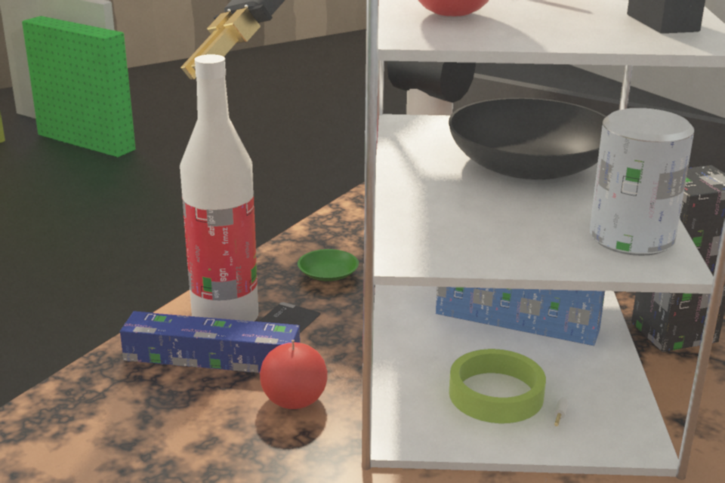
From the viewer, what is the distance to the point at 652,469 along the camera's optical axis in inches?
35.17

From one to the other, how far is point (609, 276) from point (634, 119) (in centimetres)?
13.5

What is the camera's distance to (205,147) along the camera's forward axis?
3.361 feet

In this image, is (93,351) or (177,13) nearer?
(93,351)

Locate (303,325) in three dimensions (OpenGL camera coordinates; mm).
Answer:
(-67, -95, -1120)

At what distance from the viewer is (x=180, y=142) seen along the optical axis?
11.716 ft

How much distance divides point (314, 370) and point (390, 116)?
350 millimetres

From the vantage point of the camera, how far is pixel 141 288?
8.578 feet

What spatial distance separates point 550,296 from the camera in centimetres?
106.7

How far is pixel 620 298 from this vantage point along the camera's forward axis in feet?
3.884

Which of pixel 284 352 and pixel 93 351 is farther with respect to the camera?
pixel 93 351

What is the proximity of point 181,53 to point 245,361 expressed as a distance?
3664 millimetres

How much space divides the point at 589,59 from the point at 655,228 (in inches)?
7.17

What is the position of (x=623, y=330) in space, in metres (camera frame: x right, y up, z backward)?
(0.290, -0.099, -1.104)

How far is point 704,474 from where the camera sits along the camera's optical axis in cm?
89.9

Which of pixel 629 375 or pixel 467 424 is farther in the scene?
pixel 629 375

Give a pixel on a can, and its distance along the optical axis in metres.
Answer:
[640,180], 0.817 metres

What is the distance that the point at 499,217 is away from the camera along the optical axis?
0.917 meters
